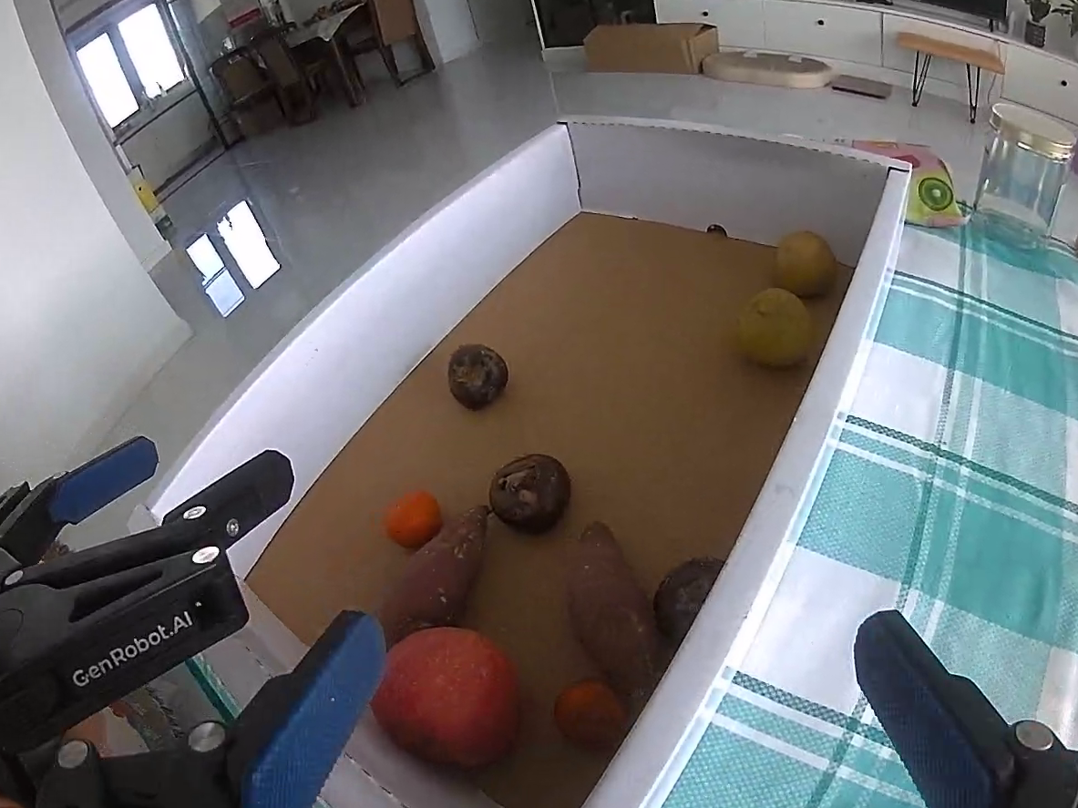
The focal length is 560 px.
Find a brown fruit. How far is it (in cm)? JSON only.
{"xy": [534, 486], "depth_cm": 29.8}
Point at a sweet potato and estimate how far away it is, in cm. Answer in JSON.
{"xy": [433, 589], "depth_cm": 26.0}
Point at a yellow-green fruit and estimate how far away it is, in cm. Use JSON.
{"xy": [772, 322], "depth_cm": 32.8}
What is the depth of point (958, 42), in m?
1.615
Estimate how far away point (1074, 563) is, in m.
0.246
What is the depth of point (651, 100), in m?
2.059
